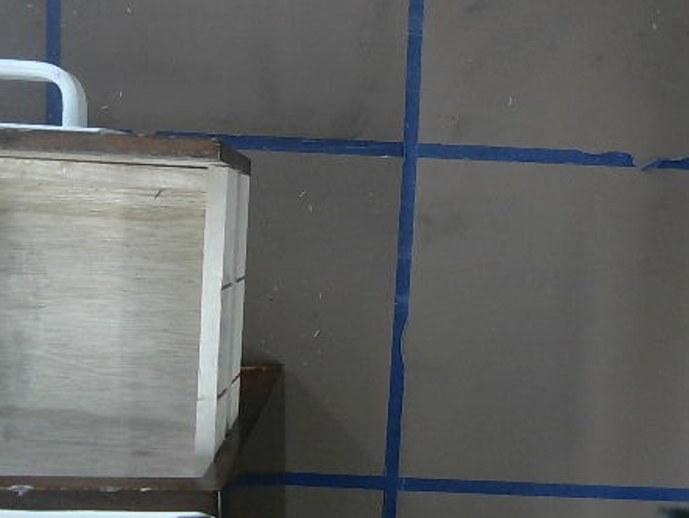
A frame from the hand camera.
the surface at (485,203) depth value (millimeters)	499
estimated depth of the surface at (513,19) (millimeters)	485
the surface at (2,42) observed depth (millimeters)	498
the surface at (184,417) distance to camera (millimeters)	390
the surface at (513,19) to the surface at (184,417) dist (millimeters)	330
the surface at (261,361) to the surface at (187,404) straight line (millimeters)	129
